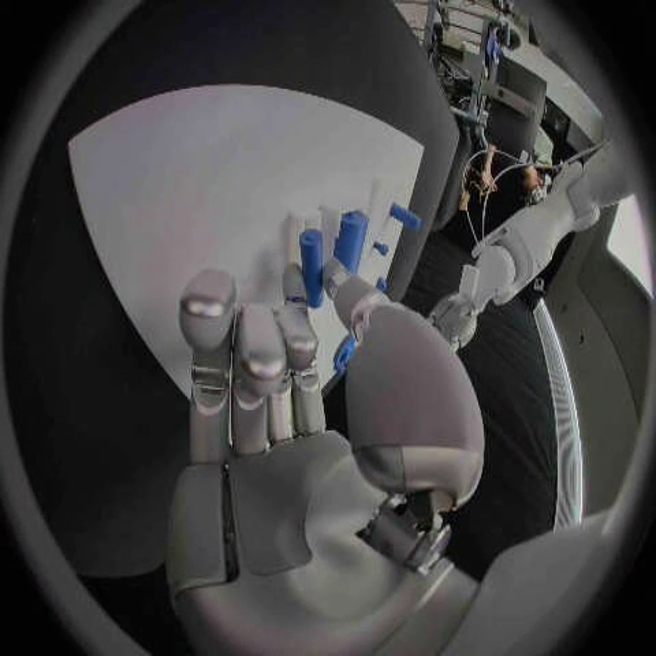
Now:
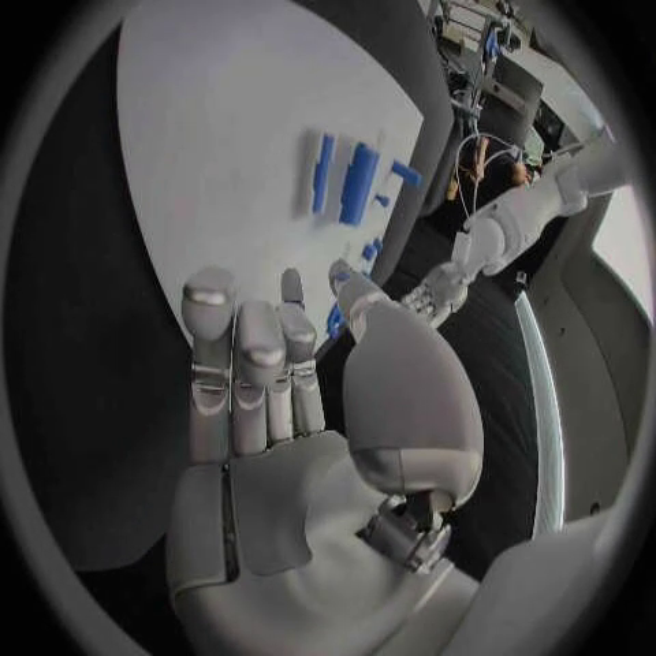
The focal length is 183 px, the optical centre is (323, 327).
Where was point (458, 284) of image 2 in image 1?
[467, 317]
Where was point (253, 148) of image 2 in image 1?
[236, 252]
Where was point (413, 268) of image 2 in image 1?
[427, 283]
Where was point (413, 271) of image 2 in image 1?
[427, 286]
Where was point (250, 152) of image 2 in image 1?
[234, 257]
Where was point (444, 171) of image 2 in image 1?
[454, 184]
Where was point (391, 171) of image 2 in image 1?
[389, 215]
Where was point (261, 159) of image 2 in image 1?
[246, 258]
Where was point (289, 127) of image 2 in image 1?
[269, 220]
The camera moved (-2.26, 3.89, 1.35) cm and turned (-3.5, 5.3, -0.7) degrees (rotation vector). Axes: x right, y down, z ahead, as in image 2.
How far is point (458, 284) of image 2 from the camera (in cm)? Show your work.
In image 1: (467, 317)
Lens distortion: too large to triangulate
Depth: about 31.8 cm
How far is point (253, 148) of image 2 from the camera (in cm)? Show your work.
In image 1: (236, 252)
Lens distortion: too large to triangulate
Depth: about 8.2 cm
